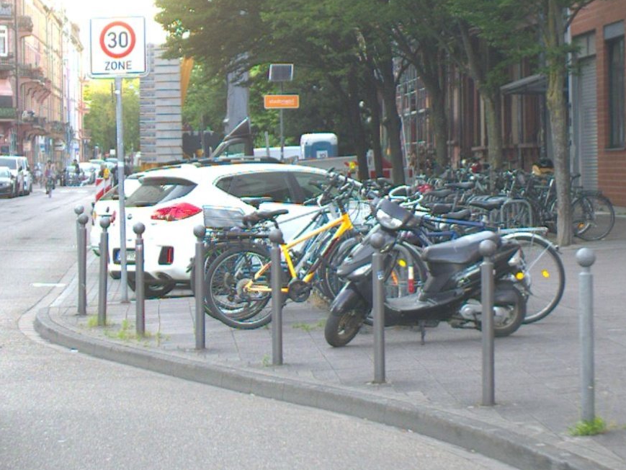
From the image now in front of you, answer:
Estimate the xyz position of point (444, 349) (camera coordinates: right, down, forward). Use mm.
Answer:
(949, 830, 17993)

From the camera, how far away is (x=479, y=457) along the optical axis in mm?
13262

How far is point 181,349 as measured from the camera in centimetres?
1886

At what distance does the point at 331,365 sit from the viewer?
17.4 m

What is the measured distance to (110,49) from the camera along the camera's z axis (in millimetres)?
24728

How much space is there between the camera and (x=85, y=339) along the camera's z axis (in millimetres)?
20951

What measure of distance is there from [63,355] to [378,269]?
10.2 feet

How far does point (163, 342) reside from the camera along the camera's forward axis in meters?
19.6

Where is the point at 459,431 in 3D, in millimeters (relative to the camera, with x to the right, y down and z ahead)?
(824, 1099, 13977)

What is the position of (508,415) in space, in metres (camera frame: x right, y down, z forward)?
(1.11, 1.02, 14.14)

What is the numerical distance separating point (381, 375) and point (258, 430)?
2.45 meters

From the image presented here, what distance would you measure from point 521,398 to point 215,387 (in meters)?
3.01

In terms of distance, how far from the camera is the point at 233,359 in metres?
18.1

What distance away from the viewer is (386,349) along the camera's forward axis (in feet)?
60.2

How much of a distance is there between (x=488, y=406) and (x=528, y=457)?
1.80 m

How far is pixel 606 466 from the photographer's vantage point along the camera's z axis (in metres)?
11.8
